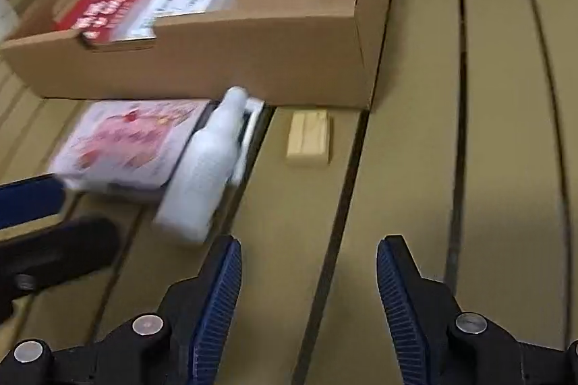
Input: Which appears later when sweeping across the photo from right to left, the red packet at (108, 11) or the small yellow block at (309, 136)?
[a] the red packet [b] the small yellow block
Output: [a]
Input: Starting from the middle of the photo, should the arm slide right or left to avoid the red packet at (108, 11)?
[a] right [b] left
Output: [a]
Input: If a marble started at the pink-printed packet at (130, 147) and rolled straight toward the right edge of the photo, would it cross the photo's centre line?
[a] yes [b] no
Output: [a]
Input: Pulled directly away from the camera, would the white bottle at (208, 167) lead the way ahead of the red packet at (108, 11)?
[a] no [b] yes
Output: [a]
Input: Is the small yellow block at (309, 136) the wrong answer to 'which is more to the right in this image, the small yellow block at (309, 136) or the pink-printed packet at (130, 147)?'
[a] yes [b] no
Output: [b]
